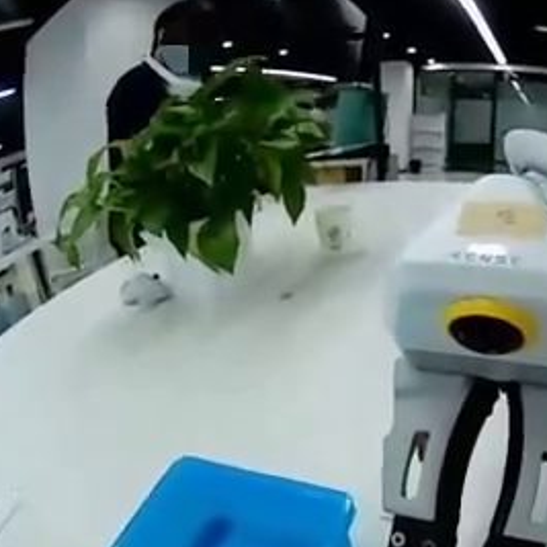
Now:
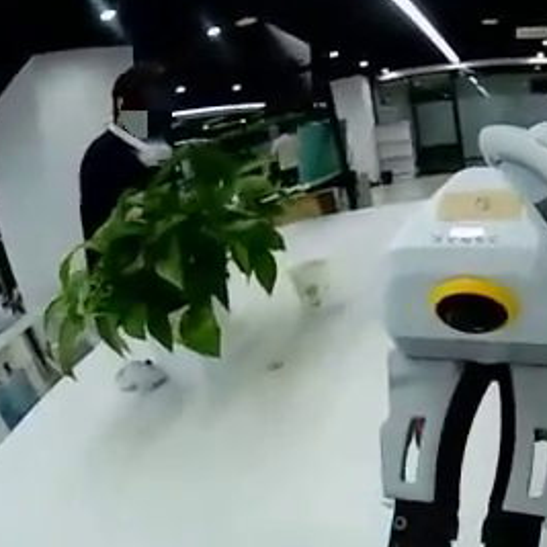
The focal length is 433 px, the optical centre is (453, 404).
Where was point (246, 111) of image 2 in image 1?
[288, 77]
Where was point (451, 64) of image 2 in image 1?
[497, 65]
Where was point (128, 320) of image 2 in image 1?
[146, 217]
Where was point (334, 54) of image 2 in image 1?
[386, 35]
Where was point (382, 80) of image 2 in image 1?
[426, 70]
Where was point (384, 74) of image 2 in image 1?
[429, 64]
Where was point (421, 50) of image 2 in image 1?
[470, 45]
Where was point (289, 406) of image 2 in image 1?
[296, 330]
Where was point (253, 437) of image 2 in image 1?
[252, 353]
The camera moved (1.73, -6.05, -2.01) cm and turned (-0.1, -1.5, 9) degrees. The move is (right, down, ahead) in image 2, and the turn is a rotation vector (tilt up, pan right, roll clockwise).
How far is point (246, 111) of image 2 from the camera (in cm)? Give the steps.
Same point in image 1: (288, 77)
Lens distortion: too large to triangulate
Depth by eye ≈ 400.4 cm
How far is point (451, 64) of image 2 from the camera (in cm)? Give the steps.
Same point in image 1: (497, 65)
Lens distortion: too large to triangulate
Depth by eye ≈ 463.5 cm
